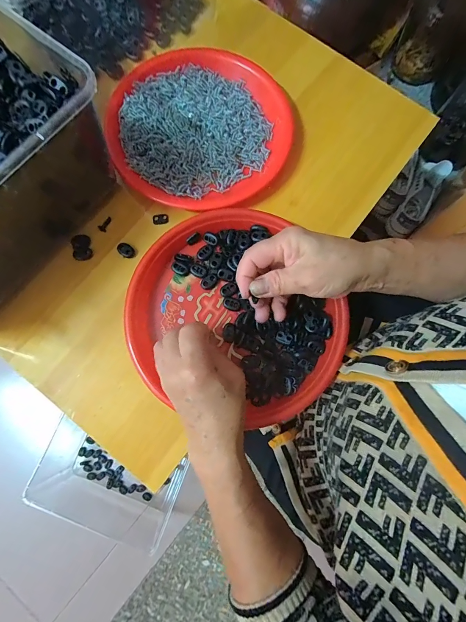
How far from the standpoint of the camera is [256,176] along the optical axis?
0.39m

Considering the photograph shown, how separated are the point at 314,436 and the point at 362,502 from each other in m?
0.16

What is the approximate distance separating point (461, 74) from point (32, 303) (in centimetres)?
137.2

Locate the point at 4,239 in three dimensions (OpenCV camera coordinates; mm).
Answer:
(-253, -79, 342)

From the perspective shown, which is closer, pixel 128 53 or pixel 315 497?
pixel 315 497

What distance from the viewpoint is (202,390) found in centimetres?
24.5

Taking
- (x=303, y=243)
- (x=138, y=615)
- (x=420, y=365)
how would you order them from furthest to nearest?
1. (x=138, y=615)
2. (x=303, y=243)
3. (x=420, y=365)

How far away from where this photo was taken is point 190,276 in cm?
36.3

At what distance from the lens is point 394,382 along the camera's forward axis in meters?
0.23

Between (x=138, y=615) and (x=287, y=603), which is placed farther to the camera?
(x=138, y=615)

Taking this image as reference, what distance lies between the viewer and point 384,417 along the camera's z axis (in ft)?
0.73

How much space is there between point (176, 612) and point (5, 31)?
108.1cm

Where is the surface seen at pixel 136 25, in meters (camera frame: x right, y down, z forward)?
(-0.134, -0.397, 0.430)

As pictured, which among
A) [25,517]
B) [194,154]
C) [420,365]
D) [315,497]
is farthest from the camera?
[25,517]

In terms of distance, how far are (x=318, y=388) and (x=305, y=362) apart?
0.03 m

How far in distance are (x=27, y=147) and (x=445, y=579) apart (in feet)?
1.26

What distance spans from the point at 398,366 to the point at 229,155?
1.027 ft

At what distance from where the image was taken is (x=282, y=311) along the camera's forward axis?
305mm

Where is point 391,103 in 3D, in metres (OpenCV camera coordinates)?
(0.221, -0.289, 0.430)

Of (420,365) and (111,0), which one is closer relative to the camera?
(420,365)

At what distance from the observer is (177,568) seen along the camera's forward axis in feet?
2.46

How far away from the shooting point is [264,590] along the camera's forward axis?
0.25m

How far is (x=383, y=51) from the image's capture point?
1034 millimetres
